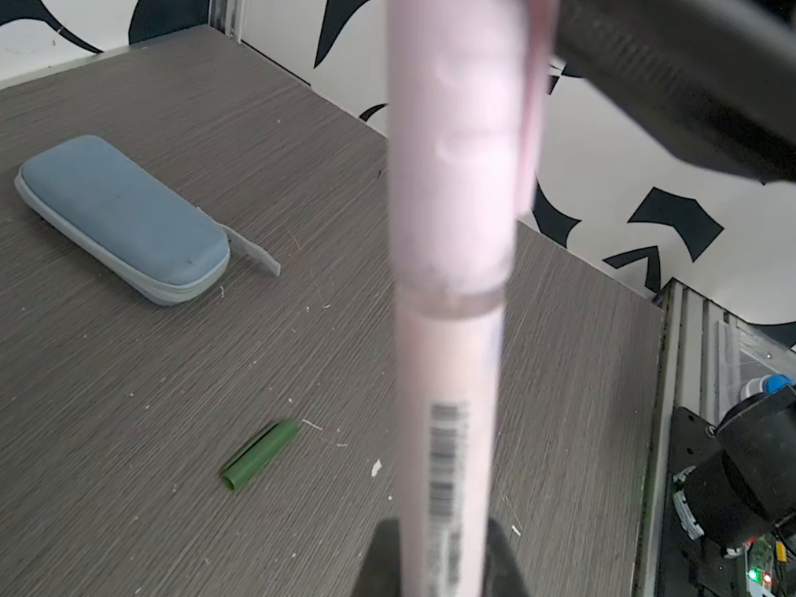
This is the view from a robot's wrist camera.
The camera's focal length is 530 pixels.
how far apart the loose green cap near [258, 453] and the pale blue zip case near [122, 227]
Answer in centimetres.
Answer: That's roughly 19.8 centimetres.
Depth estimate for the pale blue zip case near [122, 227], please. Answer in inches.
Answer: The pale blue zip case near [122, 227] sits about 16.2 inches away.
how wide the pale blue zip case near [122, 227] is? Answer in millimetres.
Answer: I'd put it at 80 millimetres.
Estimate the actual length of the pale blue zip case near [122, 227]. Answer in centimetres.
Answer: About 18.0 centimetres.
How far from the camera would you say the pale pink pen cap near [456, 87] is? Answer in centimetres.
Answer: Its depth is about 4.1 centimetres.
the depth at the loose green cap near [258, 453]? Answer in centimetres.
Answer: 36.0 centimetres.
